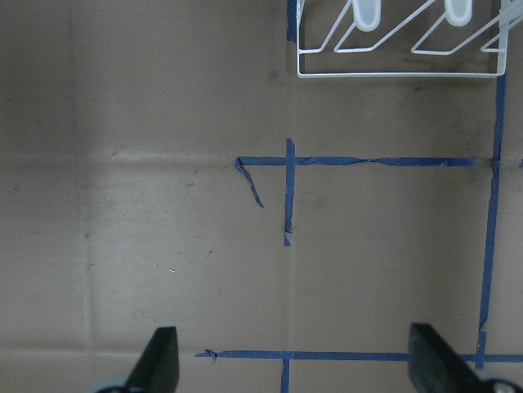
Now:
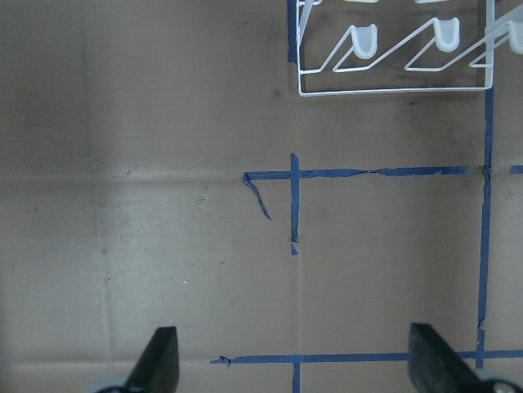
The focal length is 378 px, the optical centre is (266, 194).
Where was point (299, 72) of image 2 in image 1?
[298, 51]
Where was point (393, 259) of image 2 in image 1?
[392, 254]
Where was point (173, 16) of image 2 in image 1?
out of view
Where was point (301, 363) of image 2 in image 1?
[291, 359]
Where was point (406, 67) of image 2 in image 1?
[413, 49]
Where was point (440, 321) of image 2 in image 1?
[439, 321]
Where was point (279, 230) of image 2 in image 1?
[271, 219]
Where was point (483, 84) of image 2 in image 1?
[495, 71]
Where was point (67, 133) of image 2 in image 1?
[51, 109]
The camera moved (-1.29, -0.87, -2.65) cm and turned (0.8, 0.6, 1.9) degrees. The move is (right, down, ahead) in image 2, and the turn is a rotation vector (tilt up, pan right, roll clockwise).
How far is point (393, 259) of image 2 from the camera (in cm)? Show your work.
Match in image 1: (392, 254)
Lens distortion: small
Without the rotation = (392, 254) rotated by (-0.8, -0.6, -1.9) degrees = (390, 255)
Shift in y = 255 - 259 = -4 px, too small to triangulate
Depth by eye ~ 48.2 cm
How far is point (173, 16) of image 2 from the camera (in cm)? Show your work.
Match in image 1: out of view, so can't triangulate
Depth by eye ~ 45.4 cm
